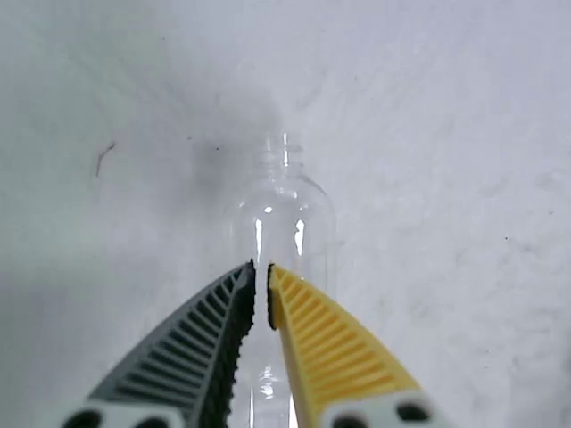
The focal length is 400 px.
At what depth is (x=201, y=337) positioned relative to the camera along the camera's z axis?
99 millimetres

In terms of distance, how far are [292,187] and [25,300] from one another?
122 mm

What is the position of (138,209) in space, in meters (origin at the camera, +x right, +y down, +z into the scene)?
(-0.064, -0.003, 0.175)

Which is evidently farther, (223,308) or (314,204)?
(314,204)

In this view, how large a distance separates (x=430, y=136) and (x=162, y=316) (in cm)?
14.6

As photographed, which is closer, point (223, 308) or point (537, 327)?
point (223, 308)

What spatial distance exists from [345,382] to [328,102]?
0.13m

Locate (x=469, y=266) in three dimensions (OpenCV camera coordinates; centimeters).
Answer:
(8.5, 2.3, 18.6)

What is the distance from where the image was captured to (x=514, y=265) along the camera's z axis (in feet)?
0.62

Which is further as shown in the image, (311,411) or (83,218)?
(83,218)

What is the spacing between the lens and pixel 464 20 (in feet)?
0.63

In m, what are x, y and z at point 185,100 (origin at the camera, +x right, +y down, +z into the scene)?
(-0.045, -0.051, 0.179)

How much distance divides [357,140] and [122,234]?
0.368ft

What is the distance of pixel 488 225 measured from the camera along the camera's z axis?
0.19m

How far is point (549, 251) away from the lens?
19.0cm

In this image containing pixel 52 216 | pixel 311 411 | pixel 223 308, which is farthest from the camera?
pixel 52 216

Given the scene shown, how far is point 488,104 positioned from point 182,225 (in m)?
0.15

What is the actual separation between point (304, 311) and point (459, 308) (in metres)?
0.10

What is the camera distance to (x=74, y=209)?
6.79 inches

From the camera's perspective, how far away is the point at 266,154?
0.593 ft

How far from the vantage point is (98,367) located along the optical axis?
6.70 inches

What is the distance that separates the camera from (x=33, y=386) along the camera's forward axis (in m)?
0.17

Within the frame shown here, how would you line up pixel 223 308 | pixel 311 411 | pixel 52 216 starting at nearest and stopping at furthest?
1. pixel 311 411
2. pixel 223 308
3. pixel 52 216
